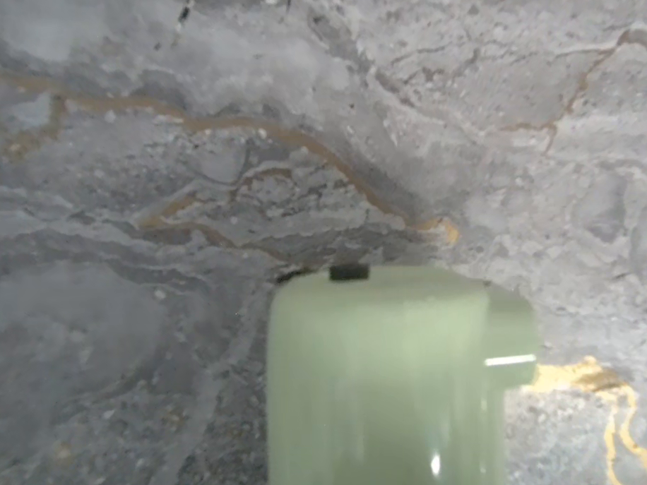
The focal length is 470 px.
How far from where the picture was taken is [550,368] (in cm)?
10.0

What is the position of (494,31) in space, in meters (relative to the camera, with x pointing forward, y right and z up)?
(0.094, 0.035, 0.040)

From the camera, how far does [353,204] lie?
9.9 cm

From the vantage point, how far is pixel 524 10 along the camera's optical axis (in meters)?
0.09

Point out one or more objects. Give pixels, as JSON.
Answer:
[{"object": "pale green flashlight", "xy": [386, 416]}, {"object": "plug", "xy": [513, 337]}]

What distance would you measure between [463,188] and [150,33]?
0.221ft

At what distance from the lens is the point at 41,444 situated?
10.7 cm

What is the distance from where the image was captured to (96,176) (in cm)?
10.1

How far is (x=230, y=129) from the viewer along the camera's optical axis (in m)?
0.10

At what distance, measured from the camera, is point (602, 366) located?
3.92 inches

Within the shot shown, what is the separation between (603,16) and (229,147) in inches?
3.19

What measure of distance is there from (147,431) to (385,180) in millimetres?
71

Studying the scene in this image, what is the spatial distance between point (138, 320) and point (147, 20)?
5.5cm

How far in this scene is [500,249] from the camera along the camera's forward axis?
0.322 feet

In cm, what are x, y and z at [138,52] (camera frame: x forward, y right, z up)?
(9.8, -3.4, 3.4)
